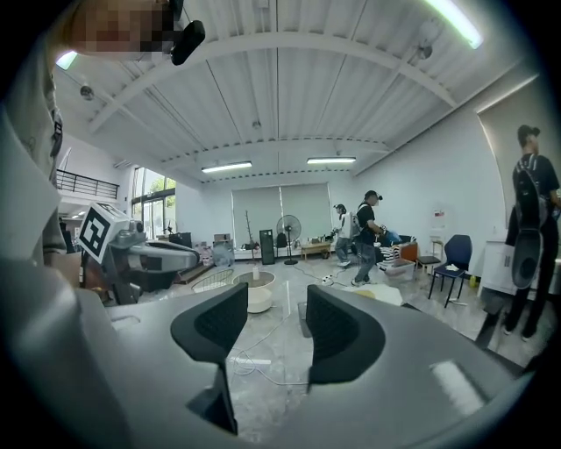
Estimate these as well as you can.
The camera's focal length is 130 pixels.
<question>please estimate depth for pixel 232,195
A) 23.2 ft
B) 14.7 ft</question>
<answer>B) 14.7 ft</answer>
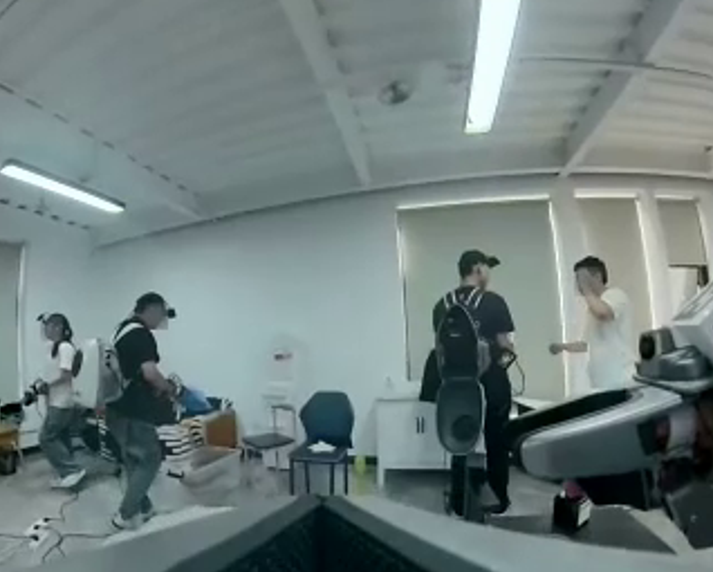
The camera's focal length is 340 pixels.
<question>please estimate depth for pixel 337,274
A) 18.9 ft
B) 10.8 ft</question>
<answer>B) 10.8 ft</answer>
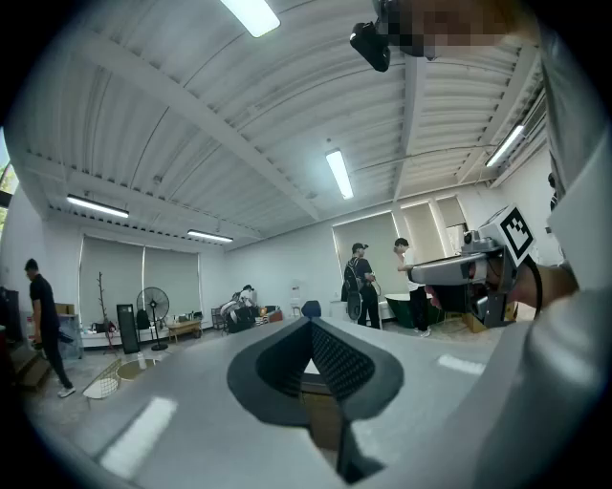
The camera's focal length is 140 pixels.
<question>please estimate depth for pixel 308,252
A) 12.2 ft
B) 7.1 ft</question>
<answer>A) 12.2 ft</answer>
